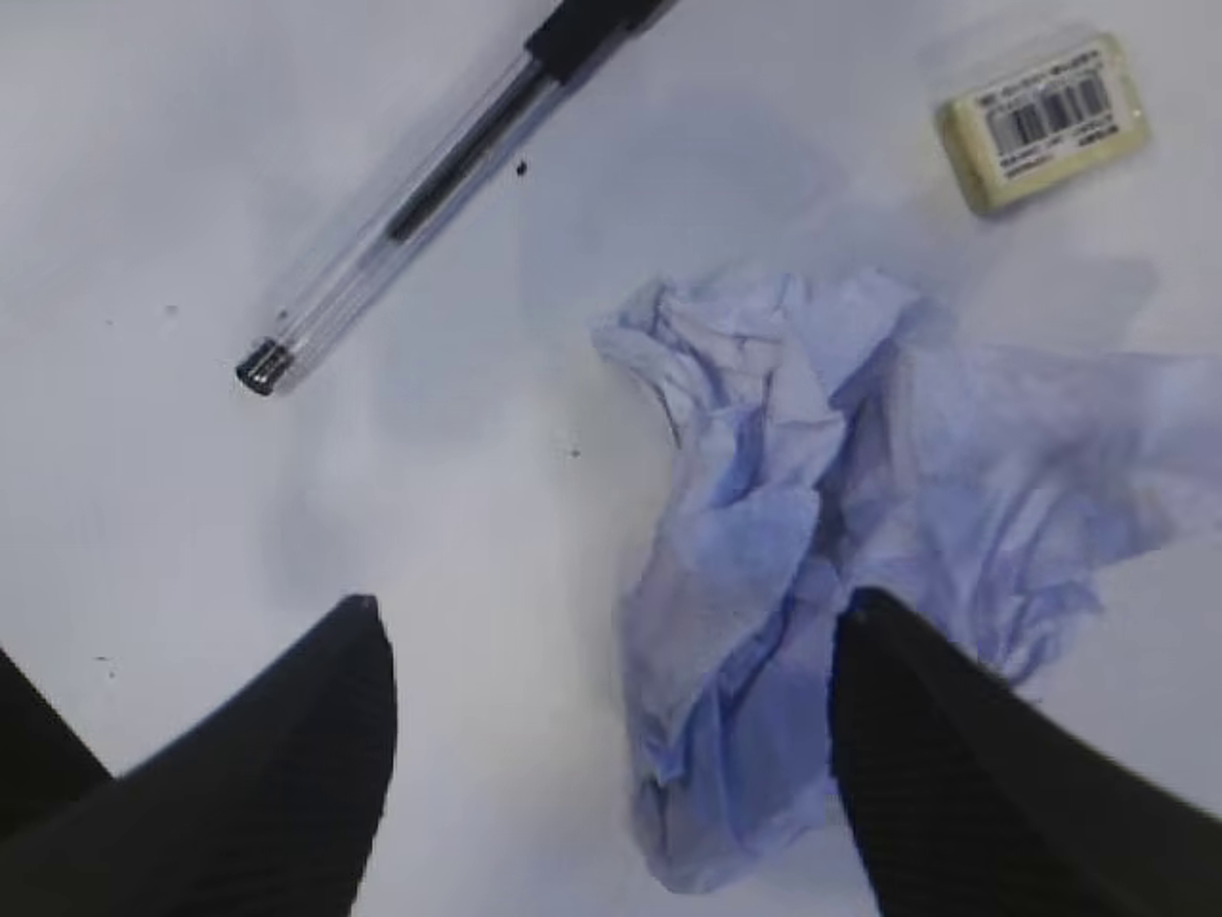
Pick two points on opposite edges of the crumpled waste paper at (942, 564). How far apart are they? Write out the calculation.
Real span ≈ 8.5 cm
Opposite edges: (633, 589), (1157, 547)
Apparent span = √((1157 - 633)² + (589 - 547)²) = 526 px
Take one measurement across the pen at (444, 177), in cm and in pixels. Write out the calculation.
Real span ≈ 1.7 cm
Opposite edges: (408, 141), (469, 202)
Apparent span = √((469 - 408)² + (202 - 141)²) = 86 px
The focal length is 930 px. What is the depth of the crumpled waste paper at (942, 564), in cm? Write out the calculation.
Depth = focal length × real span / apparent span = 930 × 8.5 / 526 = 15.0 cm
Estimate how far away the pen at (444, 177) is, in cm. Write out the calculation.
Depth = focal length × real span / apparent span = 930 × 1.7 / 86 = 18.4 cm
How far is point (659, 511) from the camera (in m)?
0.194
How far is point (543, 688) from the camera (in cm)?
19.8
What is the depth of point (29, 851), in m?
0.067
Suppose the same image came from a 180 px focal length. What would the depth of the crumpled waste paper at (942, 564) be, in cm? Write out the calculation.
Depth = focal length × real span / apparent span = 180 × 8.5 / 526 = 2.9 cm
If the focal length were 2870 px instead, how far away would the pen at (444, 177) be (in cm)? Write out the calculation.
Depth = focal length × real span / apparent span = 2870 × 1.7 / 86 = 56.7 cm
